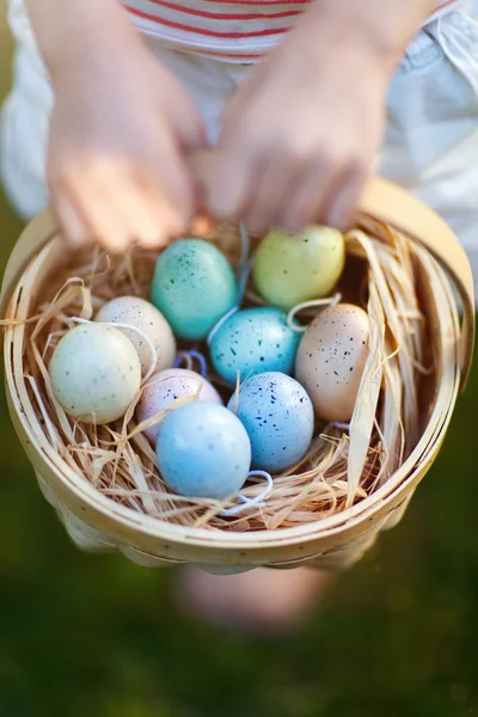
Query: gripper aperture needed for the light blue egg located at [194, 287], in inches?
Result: 1.7
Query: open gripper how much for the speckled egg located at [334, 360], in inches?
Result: 1.4
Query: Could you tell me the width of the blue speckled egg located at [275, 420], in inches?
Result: 1.9
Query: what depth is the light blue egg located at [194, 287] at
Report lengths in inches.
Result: 26.0
